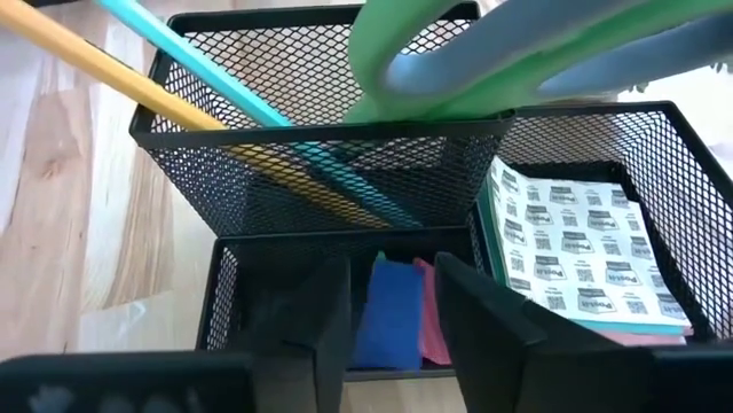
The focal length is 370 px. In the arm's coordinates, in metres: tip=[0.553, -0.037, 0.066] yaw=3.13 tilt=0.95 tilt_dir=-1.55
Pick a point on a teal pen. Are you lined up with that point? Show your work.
Teal pen: pixel (218, 85)
Spot straight below the gripper: (396, 302)
Error right in the image ≈ -0.056 m
Error up in the image ≈ 0.049 m
Image right, in the arm's axes = (cos(yaw), sin(yaw)) = (cos(3.13), sin(3.13)) = (-1.000, 0.012)
Image up, in the arm's axes = (-sin(yaw), cos(yaw)) = (-0.012, -1.000)
Move = error right · image right + error up · image up = -0.056 · (-1.000, 0.012) + 0.049 · (-0.012, -1.000) = (0.055, -0.050) m
Goal = tip + move = (0.553, -0.037) + (0.055, -0.050) = (0.608, -0.087) m
Distance to move = √(0.055² + (-0.050)²) = 0.074 m
Lined up (within 0.02 m)? 0.074 ≥ 0.02, so no
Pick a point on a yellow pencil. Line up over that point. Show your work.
Yellow pencil: pixel (115, 69)
Spot straight below the gripper: (396, 302)
Error right in the image ≈ -0.072 m
Error up in the image ≈ 0.035 m
Image right, in the arm's axes = (cos(yaw), sin(yaw)) = (cos(3.13), sin(3.13)) = (-1.000, 0.012)
Image up, in the arm's axes = (-sin(yaw), cos(yaw)) = (-0.012, -1.000)
Move = error right · image right + error up · image up = -0.072 · (-1.000, 0.012) + 0.035 · (-0.012, -1.000) = (0.072, -0.036) m
Goal = tip + move = (0.553, -0.037) + (0.072, -0.036) = (0.625, -0.073) m
Distance to move = √(0.072² + (-0.036)²) = 0.080 m
Lined up to begin with (within 0.02 m)? 0.080 ≥ 0.02, so no
